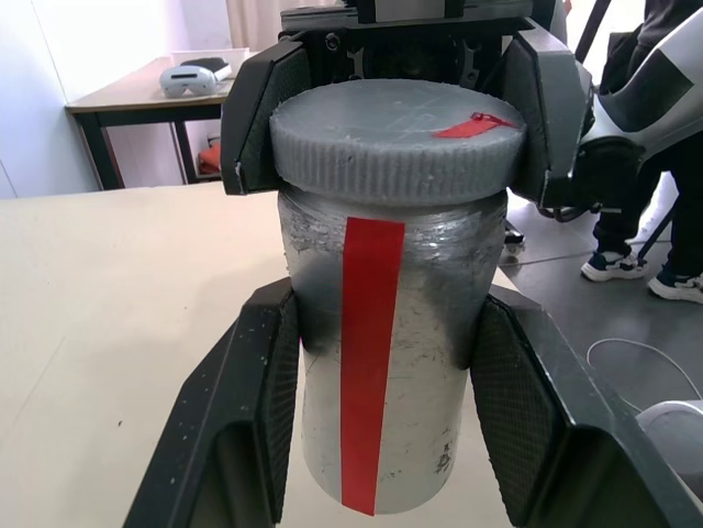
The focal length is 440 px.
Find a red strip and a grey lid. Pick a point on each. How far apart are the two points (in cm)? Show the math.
Red strip: pixel (371, 257), depth ≈ 7.1 cm
Grey lid: pixel (355, 140), depth ≈ 6.6 cm
Gap across the image ≈ 1.8 cm
Depth gap = 7.1 - 6.6 = 0.5 cm
Distance = sqrt(gap across the image^2 + depth gap^2) = sqrt(1.8^2 + 0.5^2) = 1.9 cm
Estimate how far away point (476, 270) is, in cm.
7.7
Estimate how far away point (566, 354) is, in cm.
6.5
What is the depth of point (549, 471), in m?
0.061
